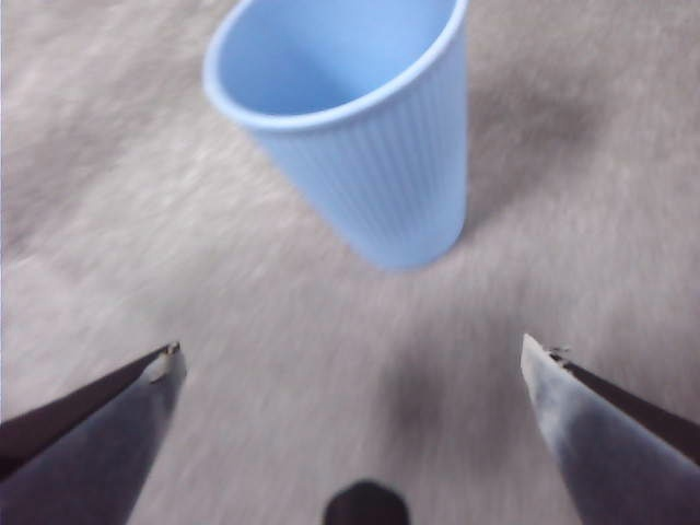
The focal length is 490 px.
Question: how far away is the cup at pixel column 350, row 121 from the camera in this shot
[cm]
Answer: 13.1

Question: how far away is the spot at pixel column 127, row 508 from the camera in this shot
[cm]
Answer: 10.4

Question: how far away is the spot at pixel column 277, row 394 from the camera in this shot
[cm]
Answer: 21.4

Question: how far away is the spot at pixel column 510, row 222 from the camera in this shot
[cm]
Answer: 22.1

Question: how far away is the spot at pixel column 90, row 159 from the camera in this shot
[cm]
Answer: 34.0

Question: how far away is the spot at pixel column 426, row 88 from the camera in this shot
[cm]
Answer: 13.4

